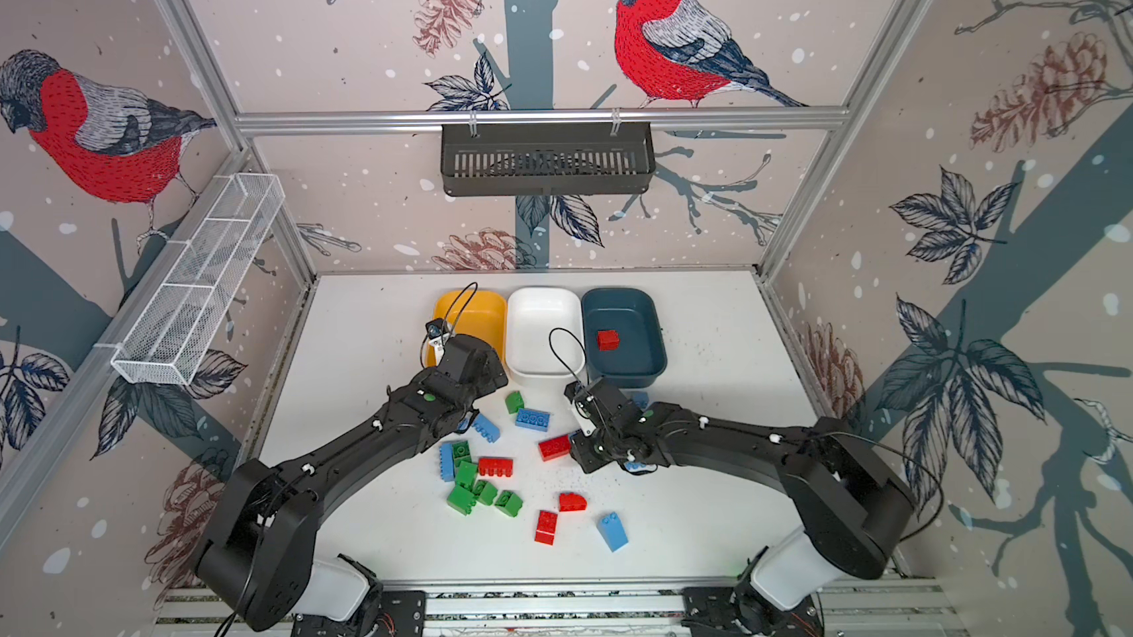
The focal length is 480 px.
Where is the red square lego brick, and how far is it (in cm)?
(609, 339), 106.3 cm
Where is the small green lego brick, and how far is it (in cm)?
(514, 401), 97.3 cm
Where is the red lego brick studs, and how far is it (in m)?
(487, 466), 0.878 m
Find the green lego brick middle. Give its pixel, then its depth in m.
(485, 492), 0.852 m
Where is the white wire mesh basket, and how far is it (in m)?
(190, 309), 0.753 m
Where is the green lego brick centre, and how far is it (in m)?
(466, 472), 0.877 m
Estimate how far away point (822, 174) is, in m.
1.016
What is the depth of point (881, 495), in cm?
46.9
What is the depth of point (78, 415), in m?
0.581
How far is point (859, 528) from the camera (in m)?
0.446
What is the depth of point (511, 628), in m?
0.739
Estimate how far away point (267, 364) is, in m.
1.104
